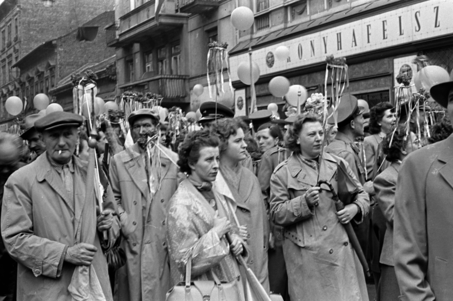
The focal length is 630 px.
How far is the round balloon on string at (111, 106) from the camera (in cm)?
1496.9
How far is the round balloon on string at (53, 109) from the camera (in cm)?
1361.7
